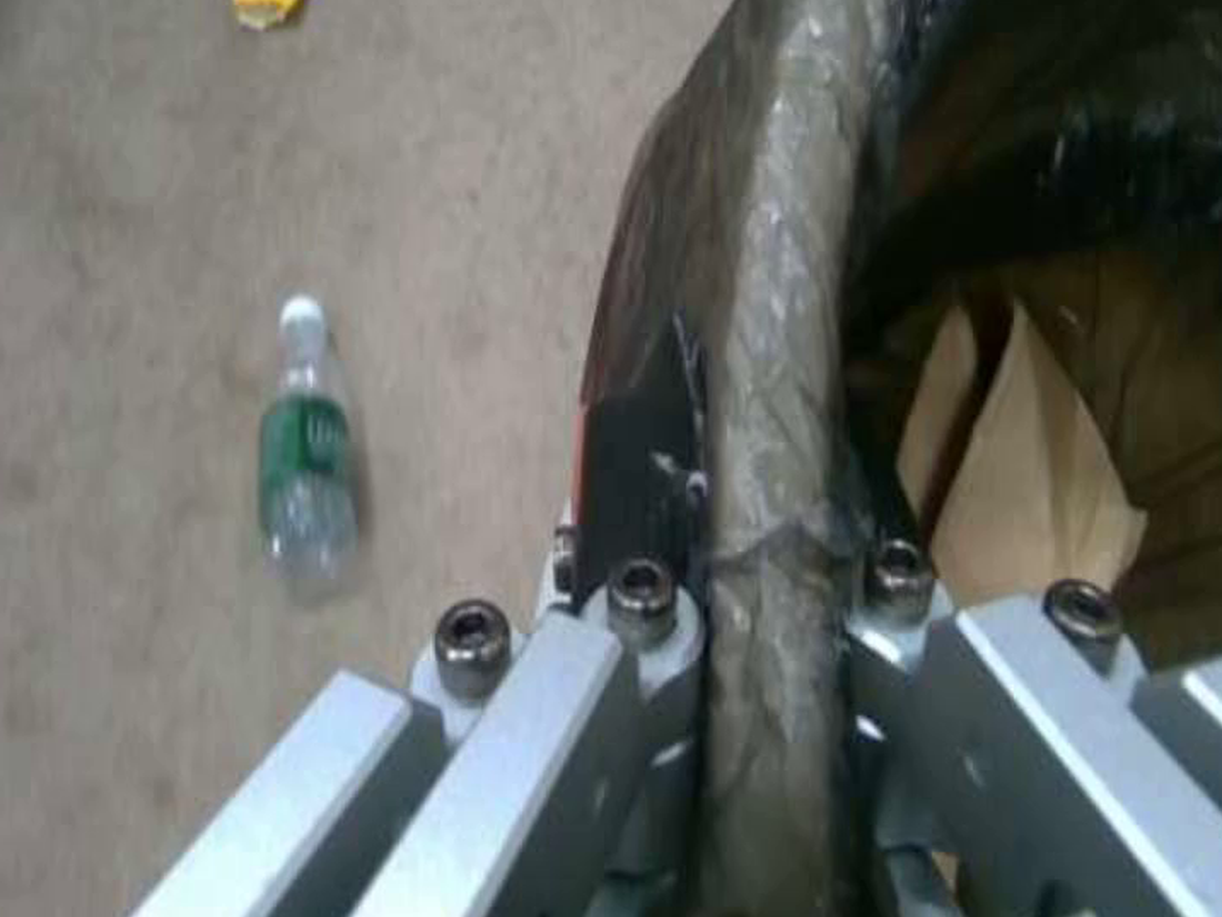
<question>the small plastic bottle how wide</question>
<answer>53 mm.</answer>
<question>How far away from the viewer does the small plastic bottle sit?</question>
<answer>509 mm.</answer>
